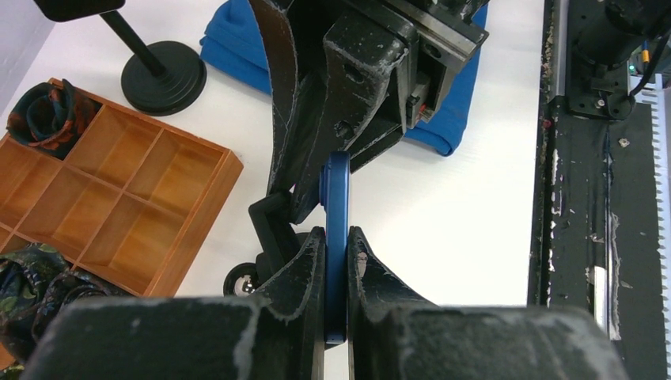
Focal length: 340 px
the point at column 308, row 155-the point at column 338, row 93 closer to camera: The point at column 338, row 93.
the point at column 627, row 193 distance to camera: 39.1 cm.
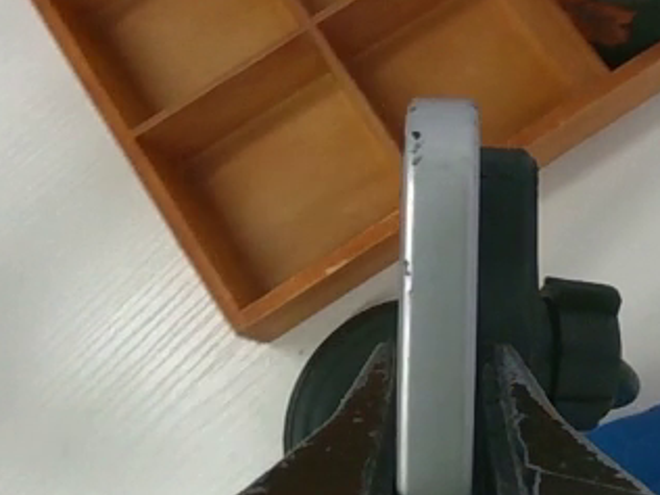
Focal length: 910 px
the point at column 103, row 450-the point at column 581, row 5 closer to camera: The point at column 581, row 5.
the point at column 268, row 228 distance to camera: 39.6 cm.
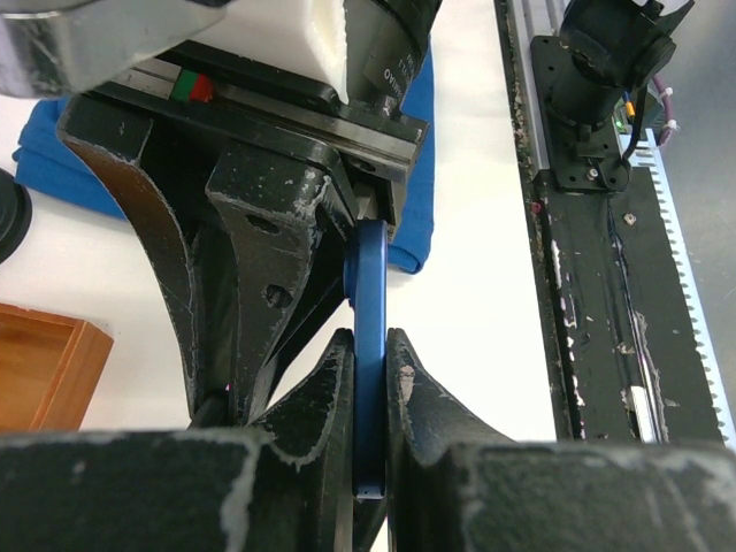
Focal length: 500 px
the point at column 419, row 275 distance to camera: 42.9 cm.
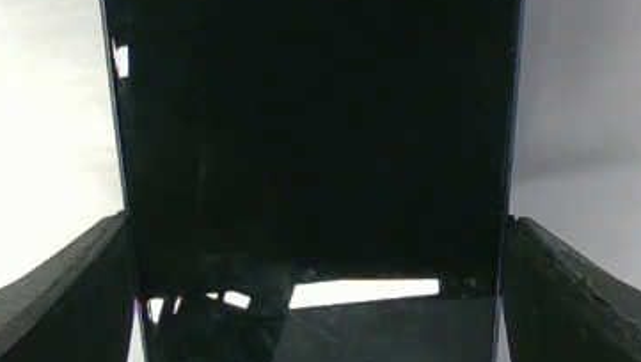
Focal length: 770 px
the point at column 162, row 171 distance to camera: 13.8 cm.
